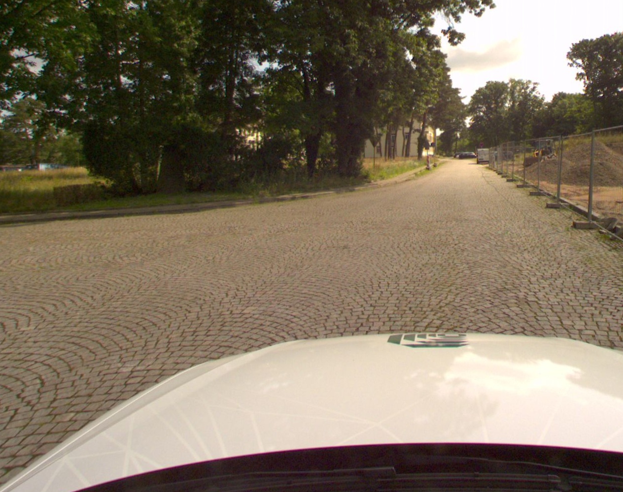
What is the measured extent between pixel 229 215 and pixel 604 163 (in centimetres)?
1866

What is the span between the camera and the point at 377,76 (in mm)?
23216

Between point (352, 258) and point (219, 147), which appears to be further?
point (219, 147)

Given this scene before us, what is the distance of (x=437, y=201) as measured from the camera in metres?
15.2

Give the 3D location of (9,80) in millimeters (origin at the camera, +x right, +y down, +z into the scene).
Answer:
(-10087, -5750, 18475)

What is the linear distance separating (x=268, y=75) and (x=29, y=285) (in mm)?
20851

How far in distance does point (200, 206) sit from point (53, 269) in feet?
34.5

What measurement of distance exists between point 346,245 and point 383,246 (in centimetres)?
67

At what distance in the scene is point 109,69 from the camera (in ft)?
71.6

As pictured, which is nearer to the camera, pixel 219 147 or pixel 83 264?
pixel 83 264

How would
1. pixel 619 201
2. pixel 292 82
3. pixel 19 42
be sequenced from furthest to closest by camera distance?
pixel 292 82
pixel 19 42
pixel 619 201

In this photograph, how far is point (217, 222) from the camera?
13716 millimetres

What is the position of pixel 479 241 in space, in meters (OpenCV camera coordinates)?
(2.88, -0.02, 7.99)

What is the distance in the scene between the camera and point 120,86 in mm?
21887

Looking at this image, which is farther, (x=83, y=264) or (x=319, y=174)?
(x=319, y=174)

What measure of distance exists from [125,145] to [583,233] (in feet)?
63.2

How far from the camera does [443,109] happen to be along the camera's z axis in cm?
7092

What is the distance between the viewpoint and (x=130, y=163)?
22.4 m

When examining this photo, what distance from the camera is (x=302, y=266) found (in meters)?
7.28

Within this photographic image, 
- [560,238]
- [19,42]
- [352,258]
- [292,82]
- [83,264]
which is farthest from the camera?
[292,82]

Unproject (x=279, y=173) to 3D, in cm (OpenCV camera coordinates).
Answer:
(-152, -367, 2545)

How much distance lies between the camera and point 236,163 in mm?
23909

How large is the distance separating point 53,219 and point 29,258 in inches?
311
